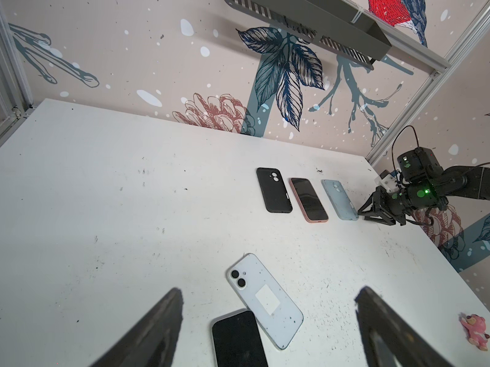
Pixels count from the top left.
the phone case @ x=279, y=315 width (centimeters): 7
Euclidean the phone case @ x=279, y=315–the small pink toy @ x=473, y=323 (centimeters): 49
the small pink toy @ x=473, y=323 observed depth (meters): 0.48
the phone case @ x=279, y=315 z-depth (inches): 14
